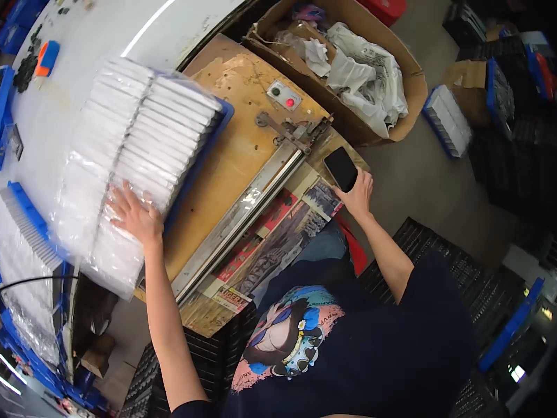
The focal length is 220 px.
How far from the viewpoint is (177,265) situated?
61.2cm

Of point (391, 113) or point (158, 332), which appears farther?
point (391, 113)

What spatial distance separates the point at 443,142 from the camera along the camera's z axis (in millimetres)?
1461

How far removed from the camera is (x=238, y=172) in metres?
0.557

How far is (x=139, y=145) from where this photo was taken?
1.196 feet

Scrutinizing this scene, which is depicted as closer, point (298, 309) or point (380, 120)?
point (298, 309)

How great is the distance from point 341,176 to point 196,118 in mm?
440

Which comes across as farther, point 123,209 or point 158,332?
point 123,209

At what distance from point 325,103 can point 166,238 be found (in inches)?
24.83

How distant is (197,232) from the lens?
1.938 feet

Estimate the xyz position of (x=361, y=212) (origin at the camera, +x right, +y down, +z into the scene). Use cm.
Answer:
(22.3, 1.0, 54.7)

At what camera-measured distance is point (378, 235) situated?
0.462 meters

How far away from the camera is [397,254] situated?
1.350 ft

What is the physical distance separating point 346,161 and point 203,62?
49.5 centimetres

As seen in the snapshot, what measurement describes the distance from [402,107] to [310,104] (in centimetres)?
37.5

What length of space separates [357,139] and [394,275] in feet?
1.624

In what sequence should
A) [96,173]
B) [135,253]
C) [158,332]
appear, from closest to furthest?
[158,332] → [96,173] → [135,253]

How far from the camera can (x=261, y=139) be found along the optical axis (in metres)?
0.544

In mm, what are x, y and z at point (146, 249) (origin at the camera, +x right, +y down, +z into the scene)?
(-283, 91, 396)

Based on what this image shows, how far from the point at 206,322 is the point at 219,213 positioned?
488mm

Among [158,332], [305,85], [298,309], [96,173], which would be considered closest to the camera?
[298,309]

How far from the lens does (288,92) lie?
1.667 feet

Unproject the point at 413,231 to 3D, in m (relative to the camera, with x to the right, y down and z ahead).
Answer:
(1.088, 0.187, 1.473)
